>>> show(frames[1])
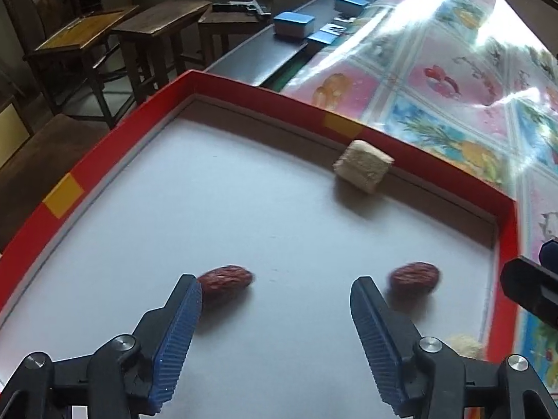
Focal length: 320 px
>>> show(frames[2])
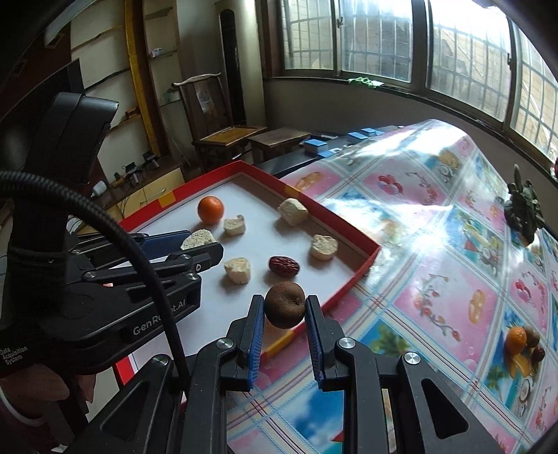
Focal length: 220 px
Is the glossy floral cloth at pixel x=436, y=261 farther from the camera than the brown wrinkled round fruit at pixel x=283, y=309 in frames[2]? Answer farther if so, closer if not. farther
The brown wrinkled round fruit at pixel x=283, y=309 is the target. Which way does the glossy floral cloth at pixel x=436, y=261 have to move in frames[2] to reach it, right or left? left
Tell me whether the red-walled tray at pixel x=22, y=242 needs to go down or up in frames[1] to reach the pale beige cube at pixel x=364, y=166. up
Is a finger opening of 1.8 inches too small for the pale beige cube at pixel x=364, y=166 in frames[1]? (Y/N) N
